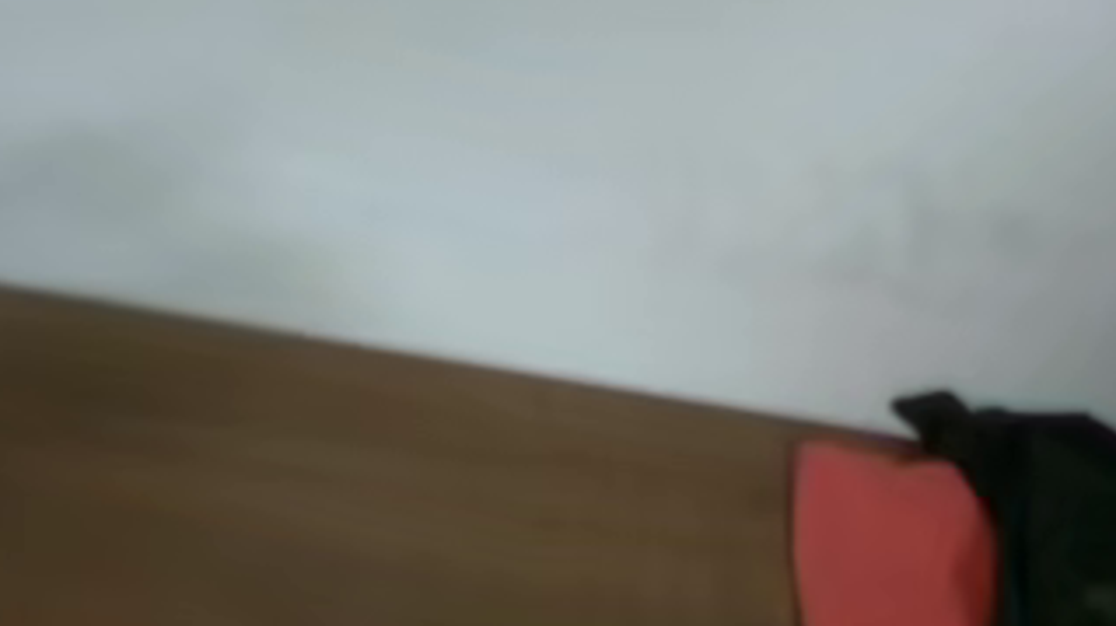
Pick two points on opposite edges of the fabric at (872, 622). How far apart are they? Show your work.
Real size: about 10.4 cm
Edges: (802, 622), (988, 622)
Size in pixels = 988 - 802 = 186 px
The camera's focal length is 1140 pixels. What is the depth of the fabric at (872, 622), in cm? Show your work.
Depth = focal length * real size / size in pixels = 1140 * 10.4 / 186 = 63.7 cm
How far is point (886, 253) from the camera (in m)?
0.647
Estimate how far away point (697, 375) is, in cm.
73.9
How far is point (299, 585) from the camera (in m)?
0.633
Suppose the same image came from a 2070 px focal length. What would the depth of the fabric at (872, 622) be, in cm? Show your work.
Depth = focal length * real size / size in pixels = 2070 * 10.4 / 186 = 115.7 cm
